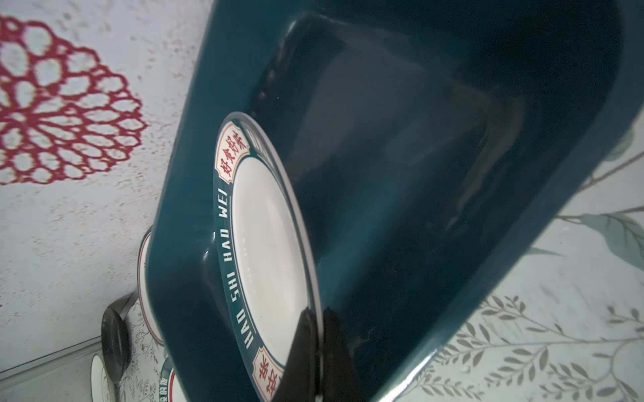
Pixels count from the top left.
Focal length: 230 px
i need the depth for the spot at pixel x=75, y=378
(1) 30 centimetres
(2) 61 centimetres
(2) 61 centimetres
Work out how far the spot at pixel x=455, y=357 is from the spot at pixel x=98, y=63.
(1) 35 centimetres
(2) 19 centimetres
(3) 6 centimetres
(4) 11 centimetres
(1) 35 centimetres
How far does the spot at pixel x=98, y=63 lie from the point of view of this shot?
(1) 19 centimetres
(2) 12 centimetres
(1) 19 centimetres
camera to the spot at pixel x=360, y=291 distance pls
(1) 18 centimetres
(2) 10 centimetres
(1) 18 centimetres
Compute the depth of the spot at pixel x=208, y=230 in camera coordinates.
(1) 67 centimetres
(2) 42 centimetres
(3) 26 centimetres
(3) 26 centimetres
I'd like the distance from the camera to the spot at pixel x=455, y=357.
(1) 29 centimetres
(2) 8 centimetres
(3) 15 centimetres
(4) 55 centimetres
(3) 15 centimetres
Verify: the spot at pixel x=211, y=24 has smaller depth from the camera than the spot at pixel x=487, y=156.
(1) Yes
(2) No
(2) No
